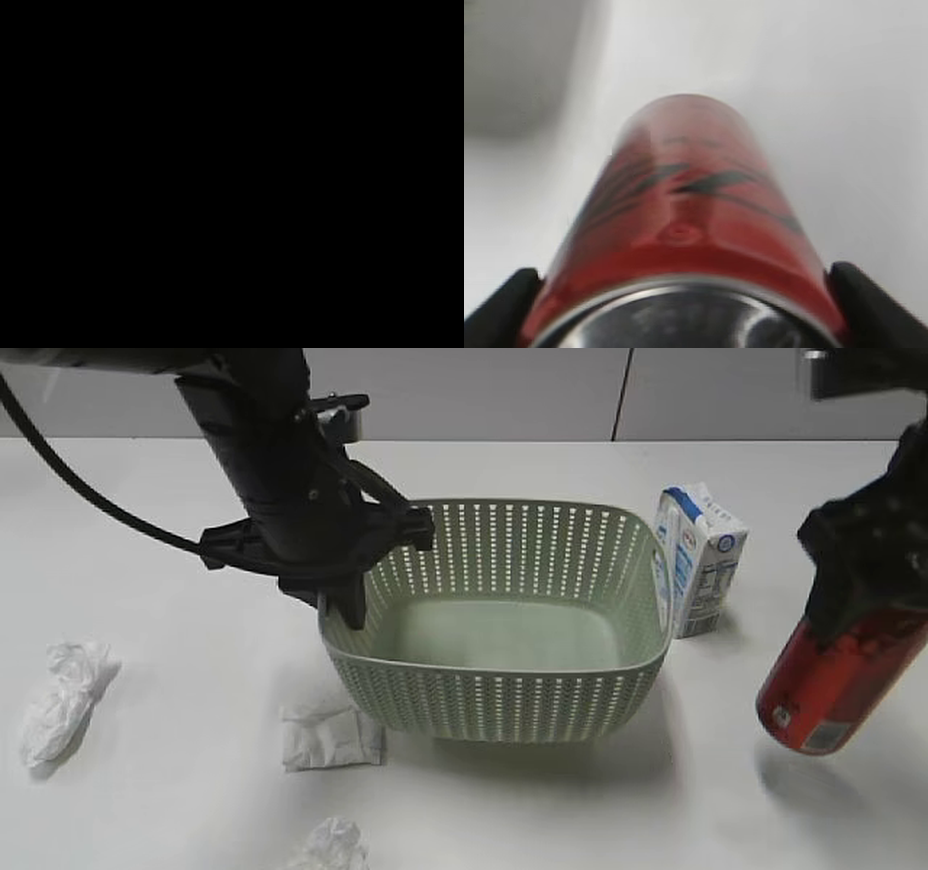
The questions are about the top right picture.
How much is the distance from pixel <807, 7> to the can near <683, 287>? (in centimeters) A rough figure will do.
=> Approximately 26cm.
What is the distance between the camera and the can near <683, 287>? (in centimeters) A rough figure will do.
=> About 8cm from the camera.
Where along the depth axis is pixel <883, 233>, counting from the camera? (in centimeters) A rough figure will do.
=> 33cm or so.
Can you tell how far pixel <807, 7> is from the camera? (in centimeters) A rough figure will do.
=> It's 31cm away.
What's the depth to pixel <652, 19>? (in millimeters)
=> 311mm or so.
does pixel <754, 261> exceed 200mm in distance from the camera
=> no
